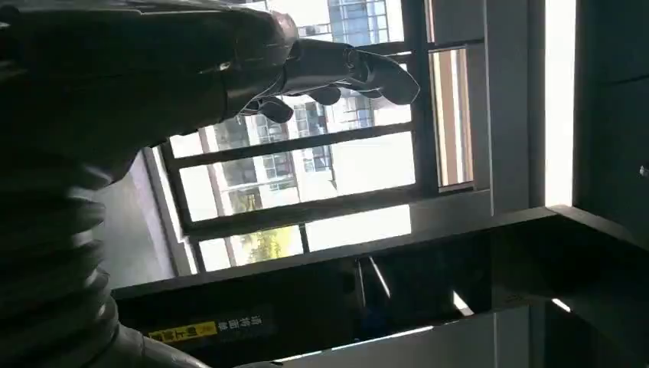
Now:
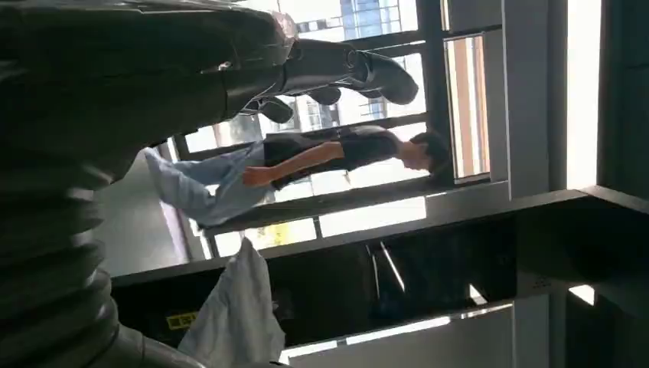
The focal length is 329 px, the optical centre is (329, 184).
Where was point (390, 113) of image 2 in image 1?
[378, 120]
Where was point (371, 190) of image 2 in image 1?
[357, 197]
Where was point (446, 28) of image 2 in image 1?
[431, 40]
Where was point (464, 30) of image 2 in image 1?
[449, 42]
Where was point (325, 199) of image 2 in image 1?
[312, 206]
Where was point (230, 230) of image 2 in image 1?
[215, 237]
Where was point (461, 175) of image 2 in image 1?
[445, 183]
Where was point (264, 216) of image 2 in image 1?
[249, 223]
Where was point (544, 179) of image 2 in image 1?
[524, 188]
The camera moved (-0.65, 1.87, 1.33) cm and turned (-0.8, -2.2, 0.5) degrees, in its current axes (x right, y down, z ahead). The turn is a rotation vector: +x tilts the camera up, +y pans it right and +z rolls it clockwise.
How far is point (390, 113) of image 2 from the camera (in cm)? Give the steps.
Match in image 1: (378, 120)
Lens distortion: small
Corrected for the turn = (378, 120) rotated by (0.8, 2.2, -0.5) degrees = (391, 114)
Disparity in x = 391 - 390 = 1 px, too small to triangulate
Estimated depth: about 264.6 cm
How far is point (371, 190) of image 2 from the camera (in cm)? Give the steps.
Match in image 1: (357, 197)
Lens distortion: small
Corrected for the turn = (357, 197) rotated by (0.8, 2.2, -0.5) degrees = (370, 192)
Disparity in y = 192 - 190 = 2 px, too small to triangulate
Estimated depth: about 277.7 cm
